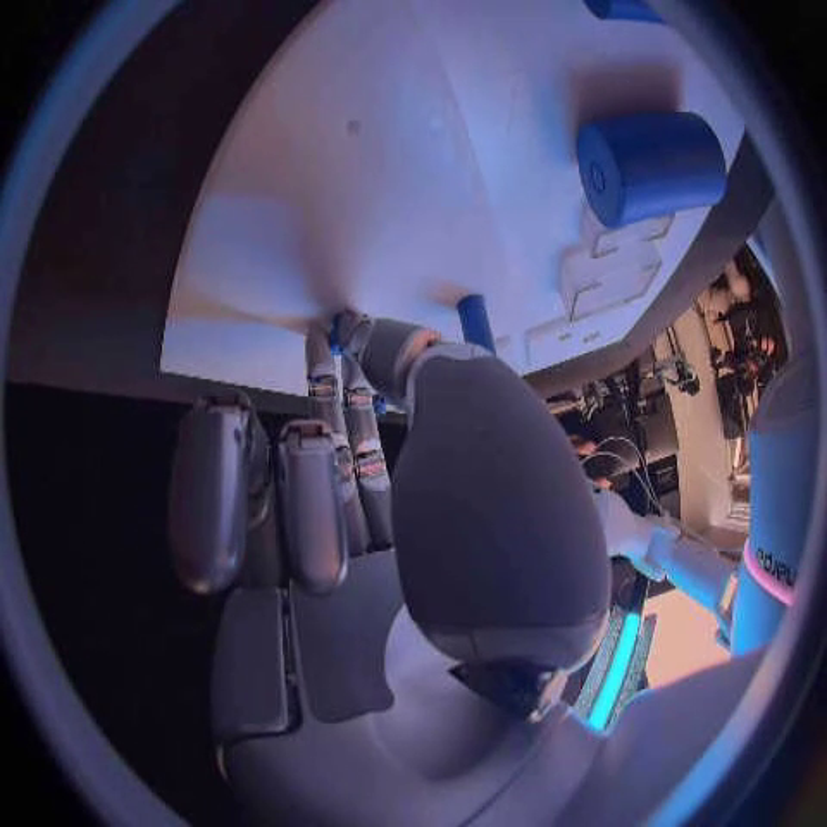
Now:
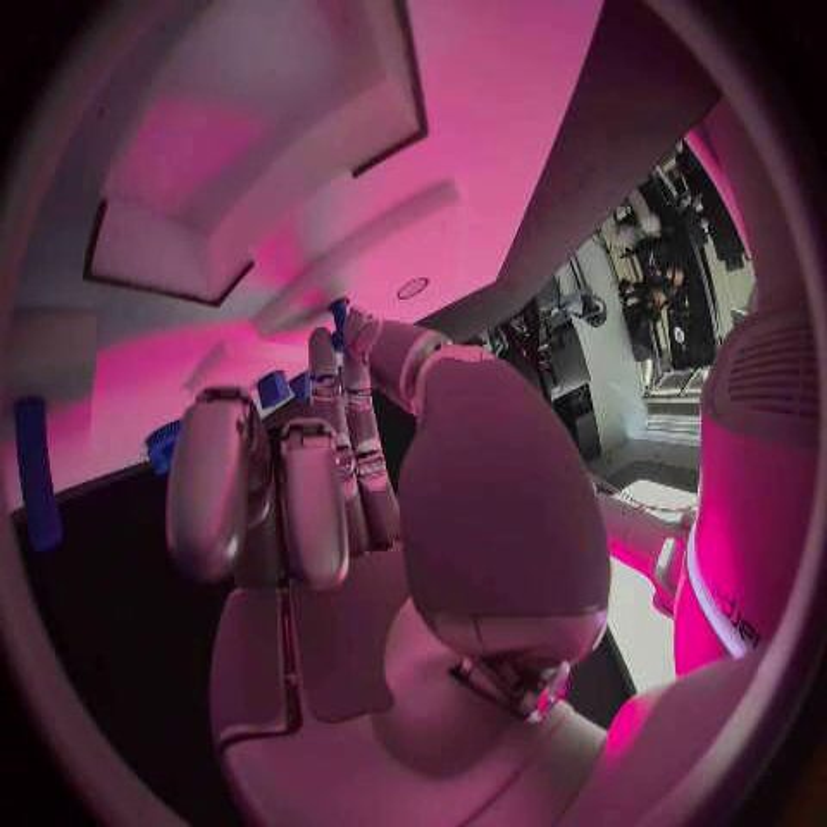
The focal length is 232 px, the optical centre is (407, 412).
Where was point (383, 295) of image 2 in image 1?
[577, 337]
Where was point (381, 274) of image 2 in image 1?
[585, 326]
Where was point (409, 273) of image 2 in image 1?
[593, 328]
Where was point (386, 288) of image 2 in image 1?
[581, 334]
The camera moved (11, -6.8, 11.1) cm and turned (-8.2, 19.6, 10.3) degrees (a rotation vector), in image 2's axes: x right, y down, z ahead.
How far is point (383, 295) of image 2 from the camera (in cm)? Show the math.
In image 1: (577, 337)
Lens distortion: too large to triangulate
Estimated depth ≈ 14.3 cm
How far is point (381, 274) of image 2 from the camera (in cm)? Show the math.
In image 1: (585, 326)
Lens distortion: too large to triangulate
Estimated depth ≈ 12.0 cm
